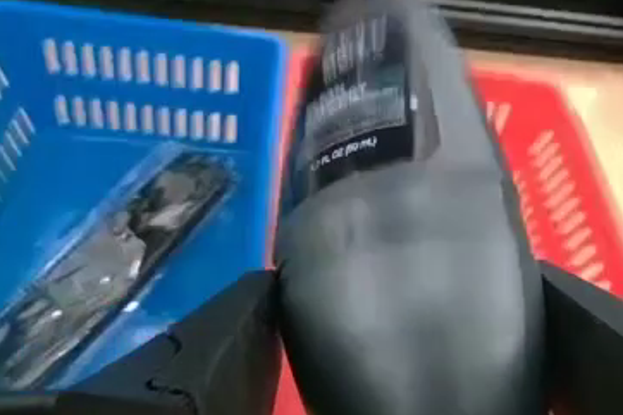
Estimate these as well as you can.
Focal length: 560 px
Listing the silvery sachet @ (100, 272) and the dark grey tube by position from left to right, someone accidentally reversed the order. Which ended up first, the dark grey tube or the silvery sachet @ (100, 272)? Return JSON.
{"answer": "the dark grey tube"}

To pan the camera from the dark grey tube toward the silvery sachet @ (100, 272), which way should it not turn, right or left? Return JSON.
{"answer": "right"}

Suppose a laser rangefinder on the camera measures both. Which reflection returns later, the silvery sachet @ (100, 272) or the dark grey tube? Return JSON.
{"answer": "the silvery sachet"}

